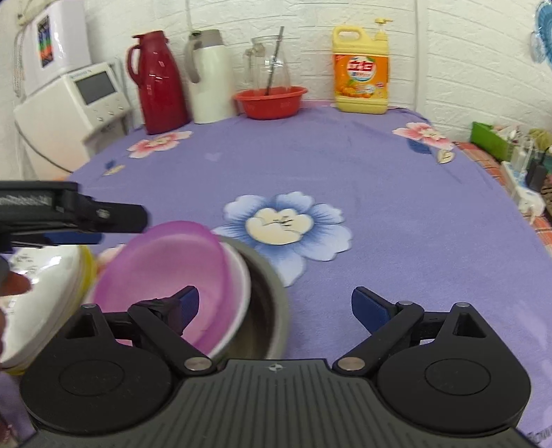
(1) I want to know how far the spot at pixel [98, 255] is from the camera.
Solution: That's 0.245 metres.
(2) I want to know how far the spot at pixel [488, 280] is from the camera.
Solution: That's 0.167 metres.
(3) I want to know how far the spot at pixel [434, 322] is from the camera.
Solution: That's 0.077 metres.
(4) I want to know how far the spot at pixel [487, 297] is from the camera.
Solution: That's 0.155 metres.
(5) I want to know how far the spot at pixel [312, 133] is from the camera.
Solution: That's 0.471 metres.
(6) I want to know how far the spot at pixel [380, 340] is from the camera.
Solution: That's 0.066 metres.
